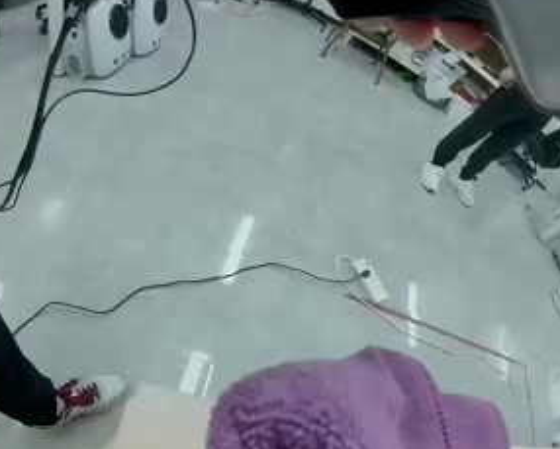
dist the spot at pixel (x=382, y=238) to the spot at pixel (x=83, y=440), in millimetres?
Approximately 1391 millimetres.
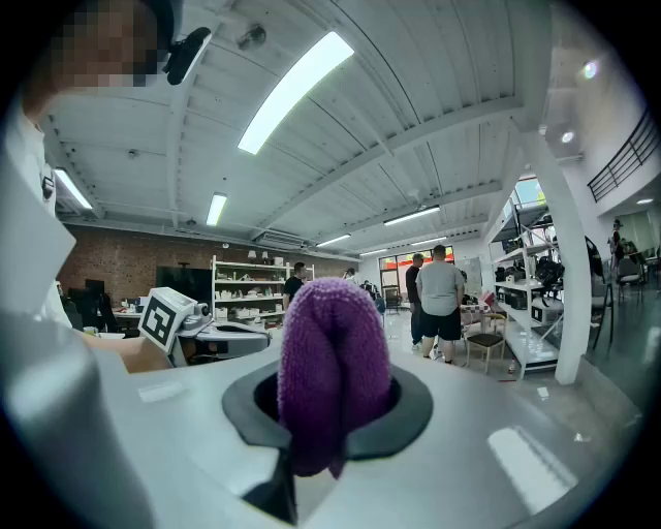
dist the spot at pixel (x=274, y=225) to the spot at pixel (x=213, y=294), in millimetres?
Approximately 2191 millimetres.
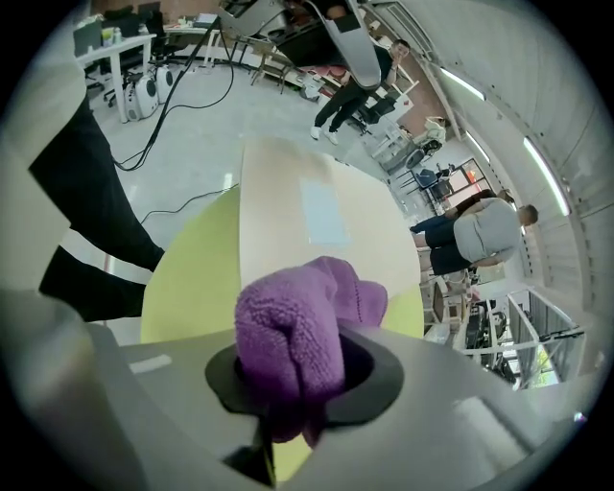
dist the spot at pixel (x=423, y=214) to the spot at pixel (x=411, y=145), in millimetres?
Approximately 2064 millimetres.
